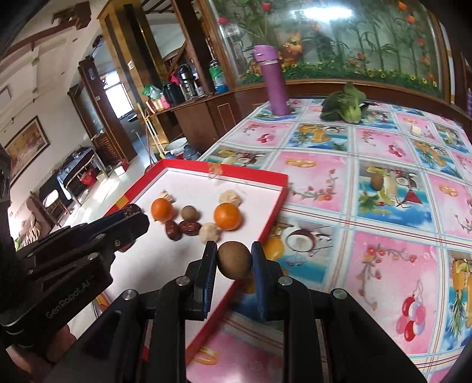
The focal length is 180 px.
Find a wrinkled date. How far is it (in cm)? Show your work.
Pixel: (173, 230)
Opposite edges: (168, 220), (177, 240)
Size in pixels = √((177 - 168)² + (240 - 220)²) = 22 px
Real size ≈ 2.8 cm
Distance from the camera = focal length · real size / size in pixels = 180 · 2.8 / 22 = 22.9 cm
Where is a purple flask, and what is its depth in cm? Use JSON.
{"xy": [266, 56], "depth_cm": 37.1}
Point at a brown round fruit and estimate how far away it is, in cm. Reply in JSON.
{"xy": [235, 261], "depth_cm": 10.8}
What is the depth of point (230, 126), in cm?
150.5
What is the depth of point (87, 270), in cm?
6.1
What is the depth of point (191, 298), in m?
0.072
